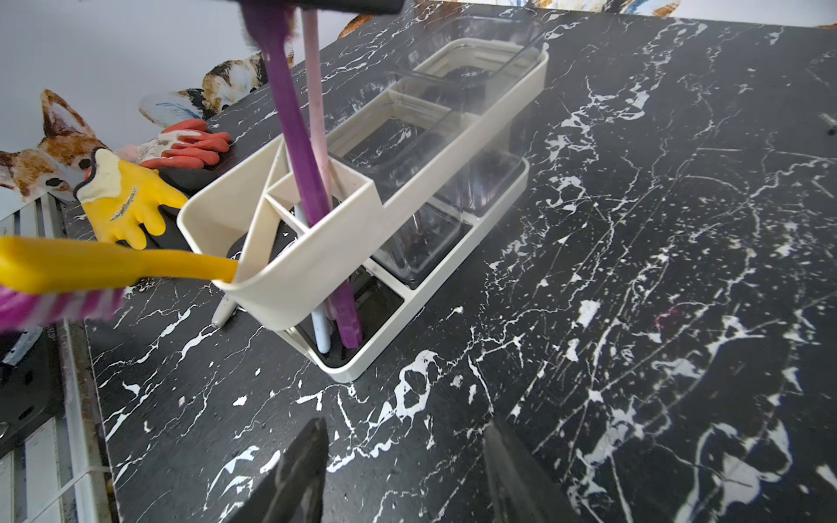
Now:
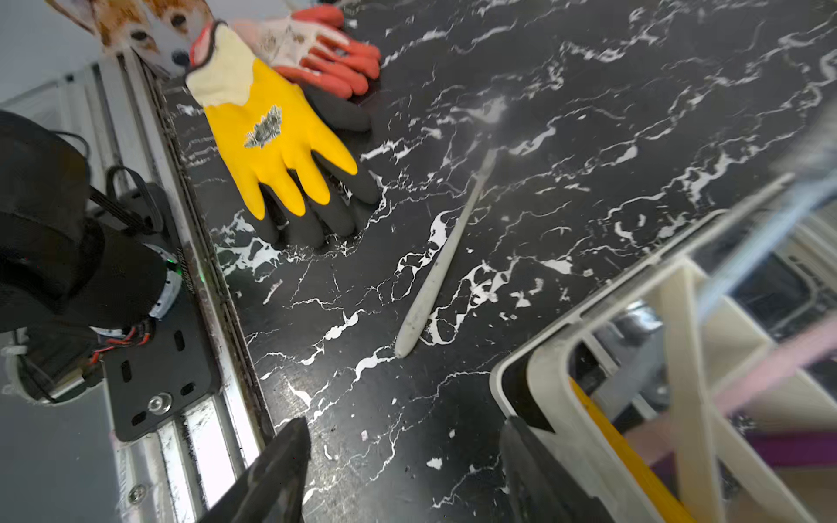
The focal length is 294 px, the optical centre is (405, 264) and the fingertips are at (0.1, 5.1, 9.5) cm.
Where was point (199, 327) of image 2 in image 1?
[51, 363]
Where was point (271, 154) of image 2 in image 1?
[126, 217]
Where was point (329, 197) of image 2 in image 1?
[165, 228]
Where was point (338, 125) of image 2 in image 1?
[187, 186]
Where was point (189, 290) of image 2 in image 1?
[50, 337]
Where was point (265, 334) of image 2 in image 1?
[110, 351]
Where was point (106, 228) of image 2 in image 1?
out of view
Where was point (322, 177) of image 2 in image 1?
[162, 218]
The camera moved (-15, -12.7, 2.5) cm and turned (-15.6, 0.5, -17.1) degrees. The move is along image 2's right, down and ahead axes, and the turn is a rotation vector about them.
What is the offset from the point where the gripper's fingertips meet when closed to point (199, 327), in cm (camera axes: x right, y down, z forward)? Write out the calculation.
In image 1: (51, 363)
Lens distortion: small
Without the rotation = (51, 363) rotated by (15.6, -0.5, 17.1) degrees = (45, 174)
Shift in x = 45 − 199 = -154 px
Pixels from centre = 45 − 405 = -360 px
Depth = (focal length × move right − pixels from centre × move ahead) ÷ shift = (294 × (-15) − (-360) × 2.5) ÷ (-154) = (-4410 − (-900)) ÷ (-154) = -3510 ÷ (-154) = 22.8 cm
Right of the camera ≈ -15.9 cm
Down from the camera ≈ 4.6 cm
From the fingertips = (right, down, depth) − fingertips = (-15.9, 4.6, 22.8) − (0.1, 5.1, 9.5) = (-16.0, -0.5, 13.3) cm
Would closing now pinch that exact spot? no
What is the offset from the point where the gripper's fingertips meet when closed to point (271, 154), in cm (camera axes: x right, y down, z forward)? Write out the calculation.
In image 1: (126, 217)
Lens distortion: small
Without the rotation = (126, 217) rotated by (15.6, -0.5, 17.1) degrees = (126, 33)
Shift in x = 126 − 271 = -145 px
Pixels from centre = 126 − 405 = -279 px
Depth = (focal length × move right − pixels from centre × move ahead) ÷ shift = (294 × (-15) − (-279) × 2.5) ÷ (-145) = (-4410 − (-697.5)) ÷ (-145) = -3712.5 ÷ (-145) = 25.6 cm
Right of the camera ≈ -11.7 cm
Down from the camera ≈ -8.9 cm
From the fingertips = (right, down, depth) − fingertips = (-11.7, -8.9, 25.6) − (0.1, 5.1, 9.5) = (-11.8, -14.0, 16.1) cm
Would closing now pinch that exact spot? no
